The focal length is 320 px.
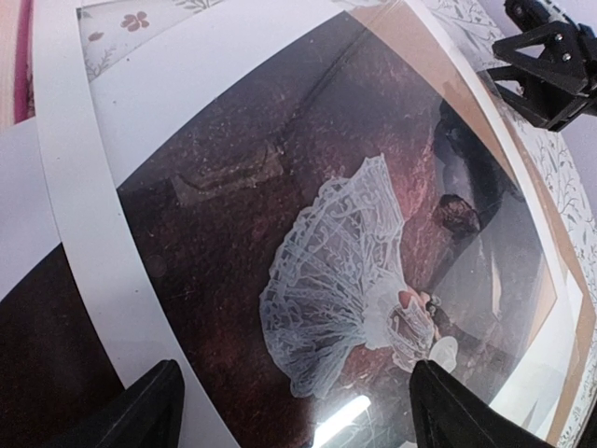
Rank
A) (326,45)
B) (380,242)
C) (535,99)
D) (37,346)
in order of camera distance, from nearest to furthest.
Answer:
(37,346), (380,242), (326,45), (535,99)

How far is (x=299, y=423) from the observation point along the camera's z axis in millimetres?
109

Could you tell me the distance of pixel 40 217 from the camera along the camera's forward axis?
9.6 centimetres

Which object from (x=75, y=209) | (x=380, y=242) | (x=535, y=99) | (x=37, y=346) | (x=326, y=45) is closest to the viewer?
(x=37, y=346)

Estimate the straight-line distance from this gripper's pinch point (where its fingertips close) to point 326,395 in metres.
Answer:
0.032

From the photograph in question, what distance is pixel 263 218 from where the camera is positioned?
12.6 centimetres

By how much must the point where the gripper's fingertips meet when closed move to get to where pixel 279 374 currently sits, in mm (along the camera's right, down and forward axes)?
(-7, 7, 18)

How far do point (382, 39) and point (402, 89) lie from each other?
4.7 centimetres

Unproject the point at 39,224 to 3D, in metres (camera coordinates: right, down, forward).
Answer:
(-0.099, 0.002, 0.095)

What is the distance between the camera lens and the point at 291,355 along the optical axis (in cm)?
11.5

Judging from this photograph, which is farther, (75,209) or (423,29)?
(423,29)

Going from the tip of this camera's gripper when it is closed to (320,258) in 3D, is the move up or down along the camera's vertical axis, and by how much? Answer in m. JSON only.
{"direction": "up", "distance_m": 0.036}

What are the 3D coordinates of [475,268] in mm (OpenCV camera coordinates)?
(108, 29, 170)

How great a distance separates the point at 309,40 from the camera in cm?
16.8

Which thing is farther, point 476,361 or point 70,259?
point 476,361

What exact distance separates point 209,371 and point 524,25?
0.385 meters

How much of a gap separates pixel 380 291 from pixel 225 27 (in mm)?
158

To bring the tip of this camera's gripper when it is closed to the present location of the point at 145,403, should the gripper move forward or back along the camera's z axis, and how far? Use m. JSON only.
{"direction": "back", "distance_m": 0.025}

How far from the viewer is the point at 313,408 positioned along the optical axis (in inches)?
4.42

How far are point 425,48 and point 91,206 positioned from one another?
0.257 meters

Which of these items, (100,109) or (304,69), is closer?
(100,109)

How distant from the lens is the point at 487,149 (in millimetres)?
211

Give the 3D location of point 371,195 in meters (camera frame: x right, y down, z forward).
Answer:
(0.037, -0.012, 0.151)

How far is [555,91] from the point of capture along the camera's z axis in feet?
0.668

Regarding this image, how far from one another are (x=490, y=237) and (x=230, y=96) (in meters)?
0.179

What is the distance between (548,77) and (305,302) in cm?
24.4

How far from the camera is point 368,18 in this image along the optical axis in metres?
0.202
